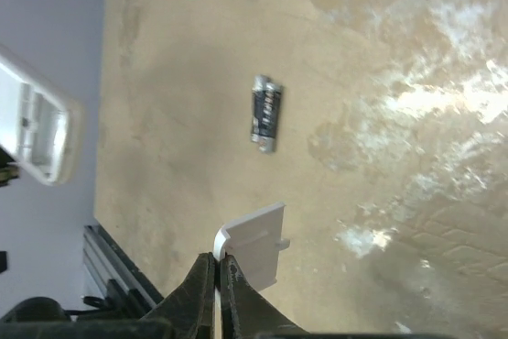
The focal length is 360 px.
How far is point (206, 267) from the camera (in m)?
0.124
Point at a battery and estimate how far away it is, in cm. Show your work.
Position in the image: (266, 93)
Edges: (264, 152), (267, 77)
Size in pixels = sqrt((267 - 264)**2 + (152 - 77)**2) = 75 px
Real size ~ 4.9 cm
Depth = focal length * real size / size in pixels = 360 * 4.9 / 75 = 23.5 cm
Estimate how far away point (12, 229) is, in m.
0.617
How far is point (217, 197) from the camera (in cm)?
29.2
